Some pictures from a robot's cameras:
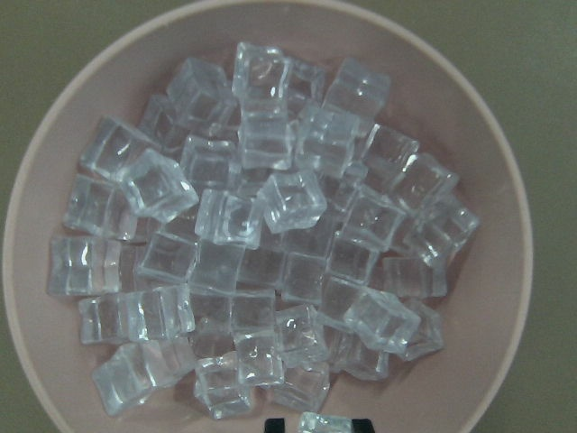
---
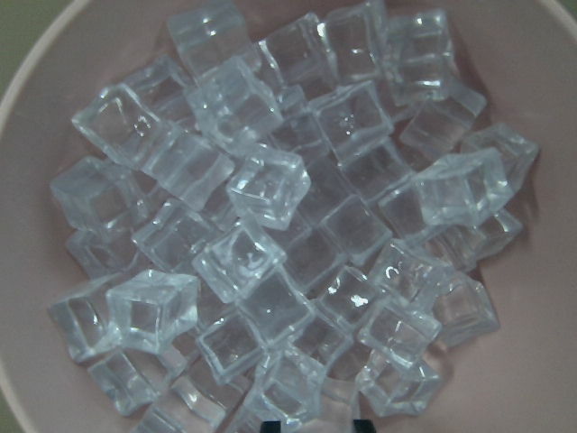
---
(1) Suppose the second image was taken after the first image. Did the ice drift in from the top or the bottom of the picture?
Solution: The top.
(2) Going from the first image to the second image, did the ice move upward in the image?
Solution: No.
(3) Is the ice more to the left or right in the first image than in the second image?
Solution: Right.
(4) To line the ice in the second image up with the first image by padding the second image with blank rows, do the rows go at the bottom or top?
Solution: Bottom.
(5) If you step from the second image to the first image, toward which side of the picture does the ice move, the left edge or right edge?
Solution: Right edge.
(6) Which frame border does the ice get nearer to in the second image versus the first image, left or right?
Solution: Left.
